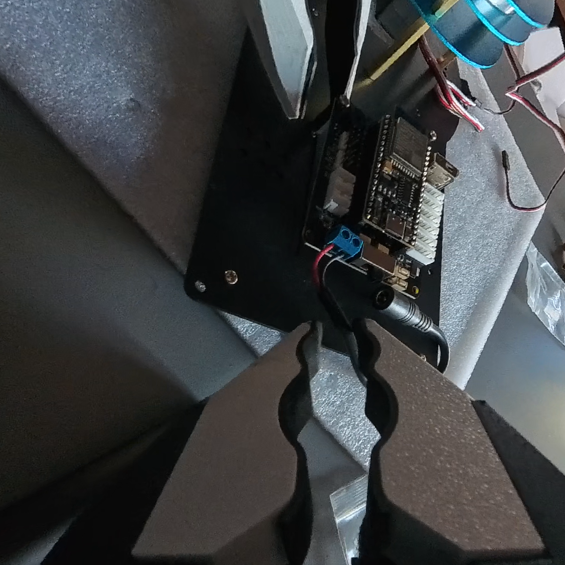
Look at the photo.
What's the depth of the blue terminal at (345,239) in this frame? Tell me briefly. The depth of the blue terminal at (345,239) is 0.152 metres.
How far is pixel (432,424) from me, looking through this camera? Use a full sentence. The estimated depth of pixel (432,424) from the camera is 0.080 metres.
Camera-to-black barrel plug at (405,310) range? Use a full sentence. The camera is separated from the black barrel plug at (405,310) by 0.170 metres.
Which object, pixel (365,540) or pixel (332,47), has more distance to the camera? Use a full sentence. In terms of distance to the camera, between pixel (365,540) and pixel (332,47) the larger belongs to pixel (332,47).
Looking at this photo, is pixel (107,419) or pixel (211,233) farther from where the picture was taken? Use a full sentence. Comparing pixel (107,419) with pixel (211,233), the object at greater depth is pixel (211,233).
